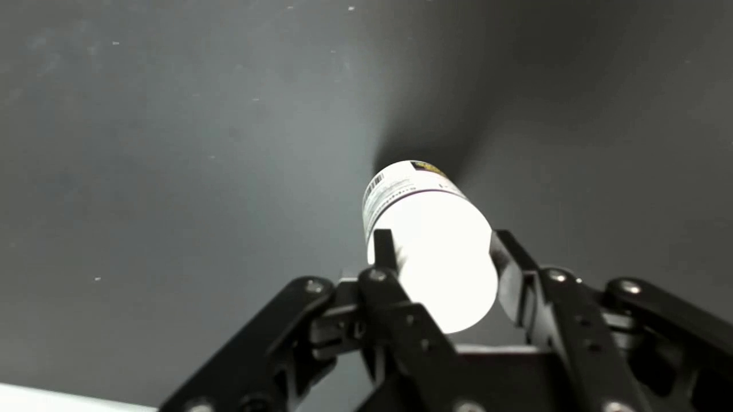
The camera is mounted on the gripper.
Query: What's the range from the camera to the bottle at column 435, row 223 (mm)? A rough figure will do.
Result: 165 millimetres
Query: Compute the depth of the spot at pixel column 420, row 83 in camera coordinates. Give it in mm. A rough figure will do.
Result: 259 millimetres
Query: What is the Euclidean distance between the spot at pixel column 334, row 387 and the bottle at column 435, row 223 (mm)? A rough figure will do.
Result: 245 millimetres
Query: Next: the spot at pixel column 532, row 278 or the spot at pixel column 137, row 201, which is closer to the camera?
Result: the spot at pixel column 532, row 278
